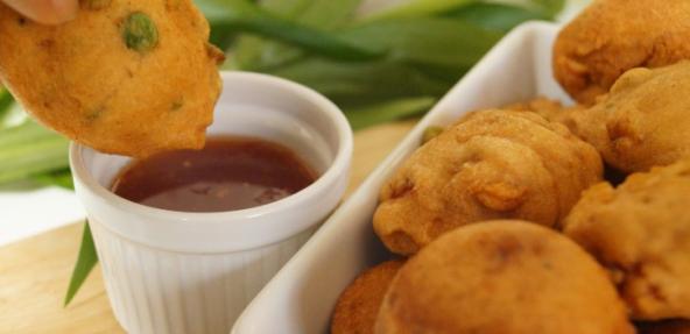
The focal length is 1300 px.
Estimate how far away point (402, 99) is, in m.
0.441
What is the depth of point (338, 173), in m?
0.329
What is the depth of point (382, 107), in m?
0.432
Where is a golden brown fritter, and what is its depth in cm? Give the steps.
Pixel: (485, 178)
Edge pixels: (375, 213), (592, 148)
Apparent span = sqrt((592 - 375)^2 + (213 - 148)^2) = 227 px
Actual span ≈ 5.1 cm
Depth = focal length * actual span / apparent span = 1300 * 5.1 / 227 = 29.2 cm
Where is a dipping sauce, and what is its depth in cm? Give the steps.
Pixel: (215, 176)
Edge pixels: (112, 187), (310, 169)
Apparent span = sqrt((310 - 112)^2 + (187 - 169)^2) = 199 px
Actual span ≈ 5.3 cm
Depth = focal length * actual span / apparent span = 1300 * 5.3 / 199 = 34.6 cm
